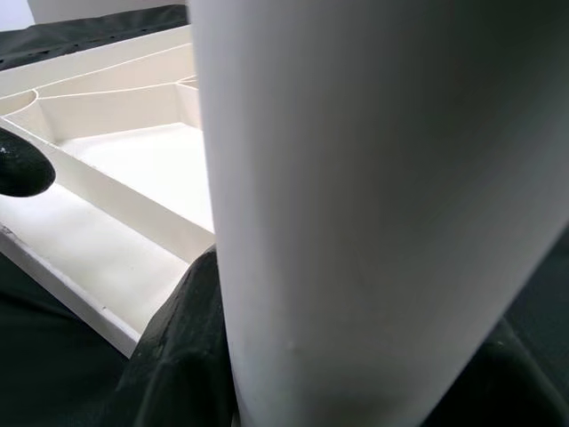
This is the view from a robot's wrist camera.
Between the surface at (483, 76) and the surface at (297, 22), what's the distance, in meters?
0.021 meters
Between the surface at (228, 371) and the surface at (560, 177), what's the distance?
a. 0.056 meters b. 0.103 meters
a
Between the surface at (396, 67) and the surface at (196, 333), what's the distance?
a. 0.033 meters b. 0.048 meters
b
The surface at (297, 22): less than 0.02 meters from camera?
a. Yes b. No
b
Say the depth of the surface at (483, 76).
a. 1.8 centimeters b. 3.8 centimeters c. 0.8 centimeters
b
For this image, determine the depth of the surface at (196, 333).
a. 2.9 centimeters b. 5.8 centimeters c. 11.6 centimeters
b
